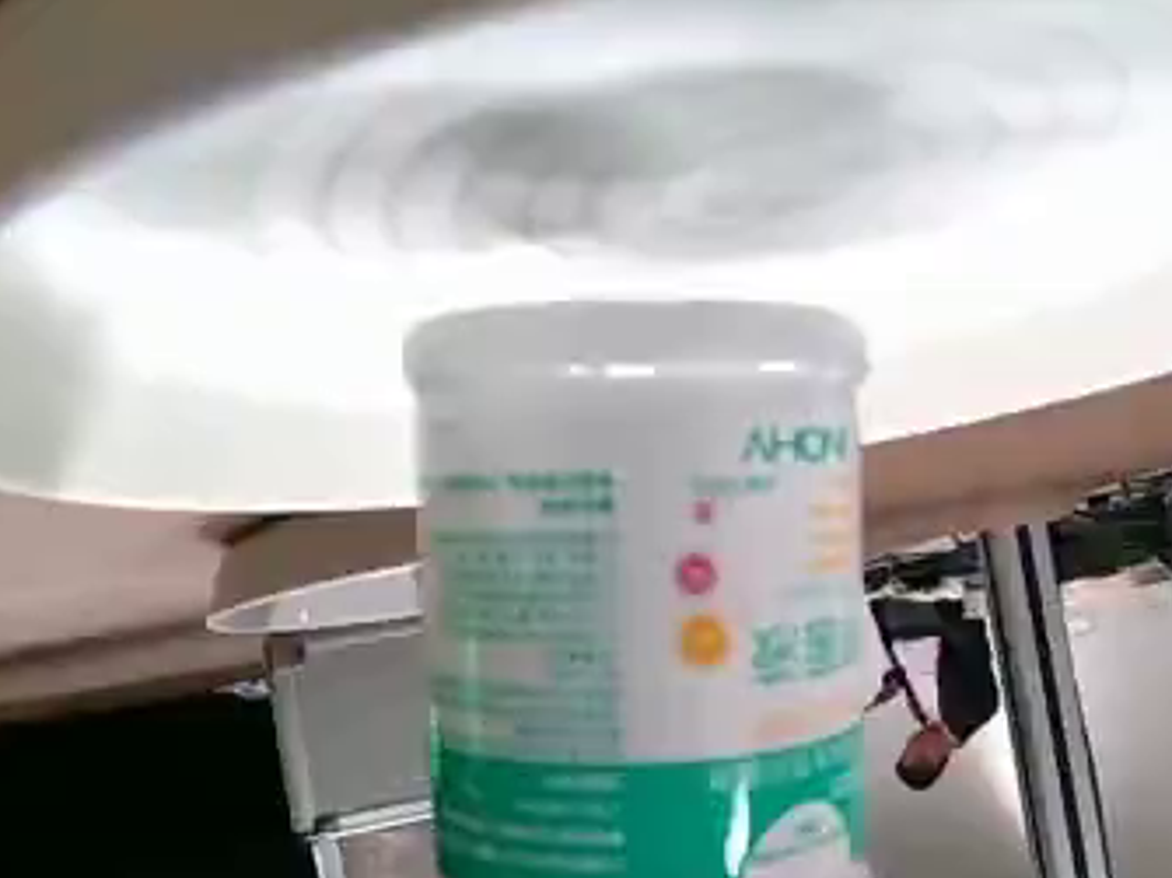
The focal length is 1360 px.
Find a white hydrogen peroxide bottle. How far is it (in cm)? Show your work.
Pixel: (641, 470)
Opposite edges: (437, 818), (857, 803)
Size in pixels = sqrt((857 - 437)^2 + (818 - 803)^2) = 420 px
True size ≈ 4.0 cm
Depth = focal length * true size / size in pixels = 1360 * 4.0 / 420 = 13.0 cm
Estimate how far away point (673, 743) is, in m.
0.121
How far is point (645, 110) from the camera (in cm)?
12.7
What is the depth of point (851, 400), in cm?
13.1
